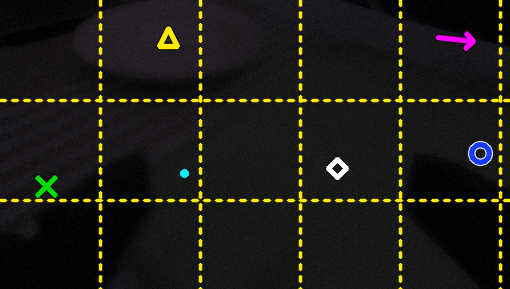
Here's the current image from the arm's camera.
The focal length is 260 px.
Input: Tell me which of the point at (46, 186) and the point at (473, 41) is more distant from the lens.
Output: point at (473, 41)
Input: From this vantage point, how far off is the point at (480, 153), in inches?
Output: 9.5
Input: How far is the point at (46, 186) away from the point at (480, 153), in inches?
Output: 14.5
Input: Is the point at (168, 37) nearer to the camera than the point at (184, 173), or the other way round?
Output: point at (184, 173)
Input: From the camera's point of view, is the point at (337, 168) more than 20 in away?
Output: no
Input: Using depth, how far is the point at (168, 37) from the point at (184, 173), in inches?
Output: 9.2
